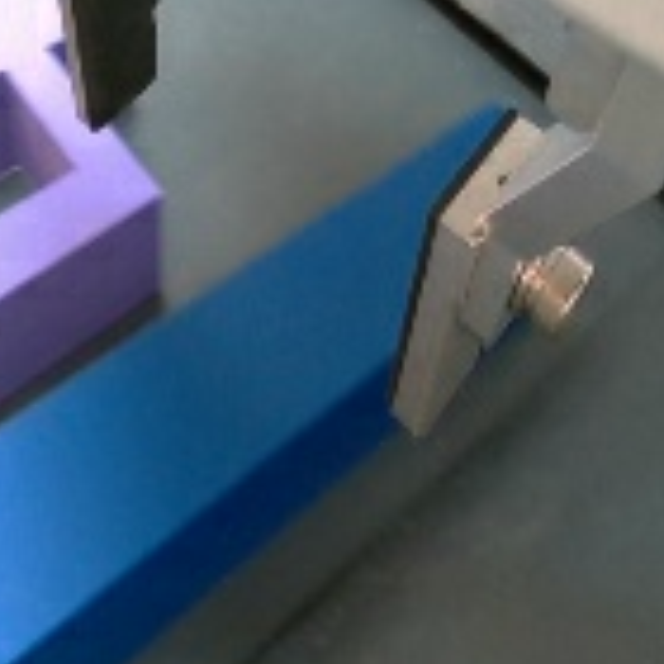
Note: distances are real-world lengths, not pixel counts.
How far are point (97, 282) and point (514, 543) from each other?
~11.9cm
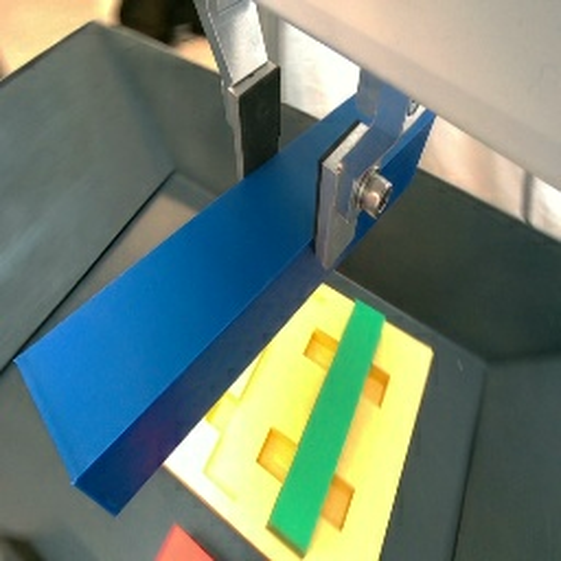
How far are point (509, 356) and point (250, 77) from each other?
~43.6cm
